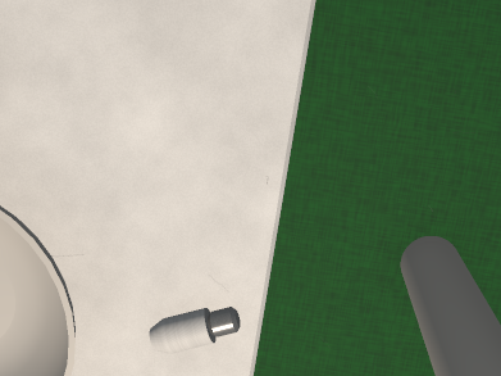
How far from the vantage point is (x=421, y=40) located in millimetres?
1039

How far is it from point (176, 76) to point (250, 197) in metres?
0.067

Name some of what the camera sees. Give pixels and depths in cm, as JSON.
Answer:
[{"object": "plug", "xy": [193, 328], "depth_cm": 35.6}]

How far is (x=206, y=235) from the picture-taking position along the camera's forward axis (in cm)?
36.3

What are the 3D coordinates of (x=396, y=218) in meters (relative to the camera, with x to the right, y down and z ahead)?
(0.219, 0.046, 1.101)

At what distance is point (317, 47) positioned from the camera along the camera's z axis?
1054mm

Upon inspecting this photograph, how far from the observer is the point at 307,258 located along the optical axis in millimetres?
1127

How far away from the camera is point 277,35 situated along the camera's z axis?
0.338 metres

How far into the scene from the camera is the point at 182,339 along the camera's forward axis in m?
0.357

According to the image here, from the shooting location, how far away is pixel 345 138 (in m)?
1.080

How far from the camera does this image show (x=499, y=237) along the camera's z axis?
109.3 centimetres

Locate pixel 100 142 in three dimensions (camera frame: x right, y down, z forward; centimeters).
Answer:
(-7.1, -2.1, 35.7)
